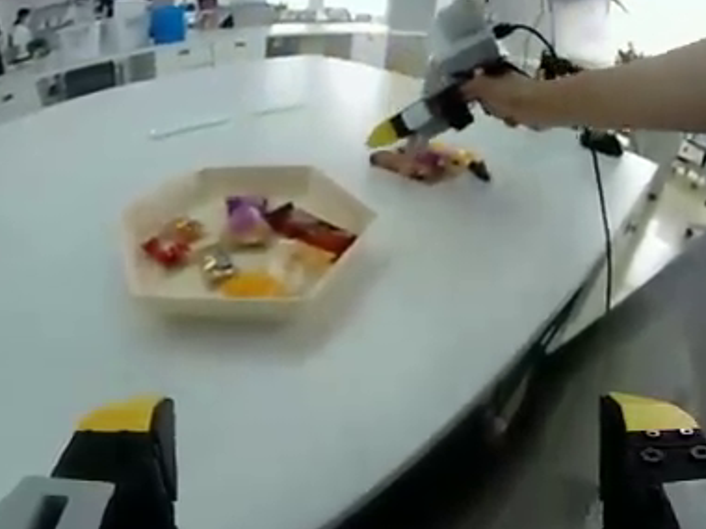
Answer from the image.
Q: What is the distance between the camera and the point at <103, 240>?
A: 12.6in
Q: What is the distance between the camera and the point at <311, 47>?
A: 121.3in
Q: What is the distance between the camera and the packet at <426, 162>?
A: 18.2in
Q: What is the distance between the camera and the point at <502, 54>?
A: 12.9in
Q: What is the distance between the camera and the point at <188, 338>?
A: 9.4in
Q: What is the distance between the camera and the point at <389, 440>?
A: 7.6in
